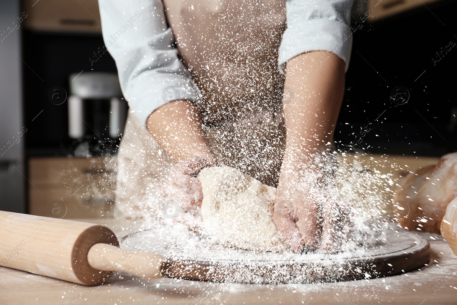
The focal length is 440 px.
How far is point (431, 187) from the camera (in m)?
0.71
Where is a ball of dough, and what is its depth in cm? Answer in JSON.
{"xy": [239, 210], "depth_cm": 61.7}
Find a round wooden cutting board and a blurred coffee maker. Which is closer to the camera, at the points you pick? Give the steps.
Round wooden cutting board: at (281, 263), depth: about 48.7 cm
Blurred coffee maker: at (95, 114), depth: about 186.6 cm
Comparison: 48.7 < 186.6
Closer: round wooden cutting board
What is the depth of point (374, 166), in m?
1.69
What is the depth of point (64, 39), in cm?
189.0
